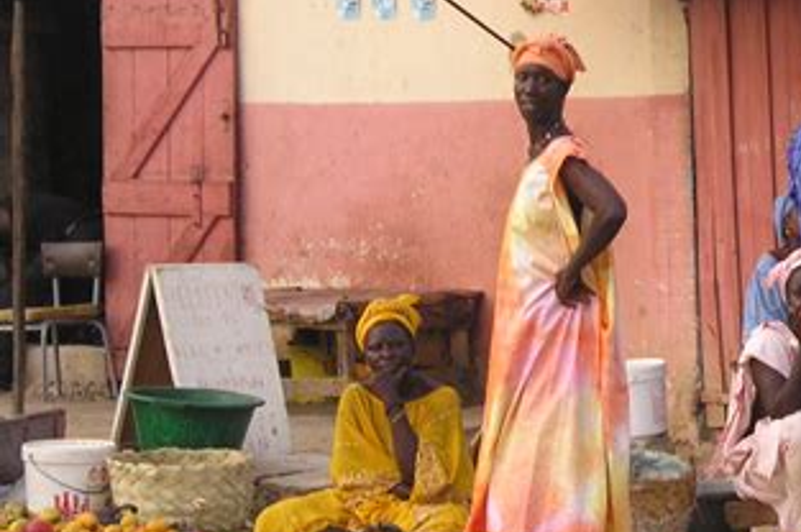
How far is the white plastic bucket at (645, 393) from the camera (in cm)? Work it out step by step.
Opposite edges: (644, 357), (646, 438)
Actual size ~ 29.1 cm
Size in the image = sqrt((646 - 644)**2 + (438 - 357)**2) = 81 px
Focal length ~ 3050 px
Depth = focal length * actual size / size in the image = 3050 * 29.1 / 81 = 1095.7 cm
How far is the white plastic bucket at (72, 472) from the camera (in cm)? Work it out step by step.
Opposite edges: (22, 476), (109, 476)
Actual size ~ 30.4 cm
Size in the image = 109 - 22 = 87 px
Depth = focal length * actual size / size in the image = 3050 * 30.4 / 87 = 1065.7 cm
